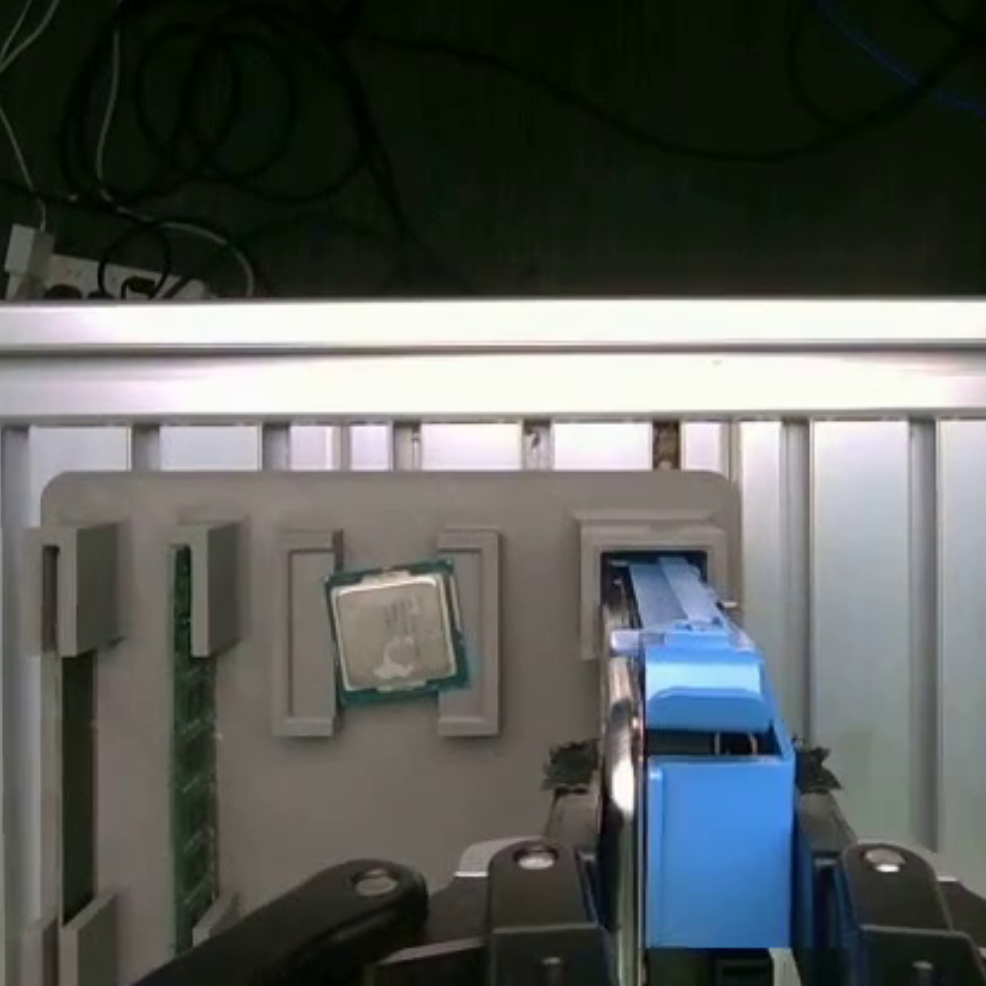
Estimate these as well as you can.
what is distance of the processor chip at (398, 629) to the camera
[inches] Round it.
11 in
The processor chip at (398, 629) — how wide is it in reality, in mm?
35 mm
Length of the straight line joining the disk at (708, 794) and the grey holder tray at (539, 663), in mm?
155 mm
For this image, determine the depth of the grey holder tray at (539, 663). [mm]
280 mm
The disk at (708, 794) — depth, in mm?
131 mm
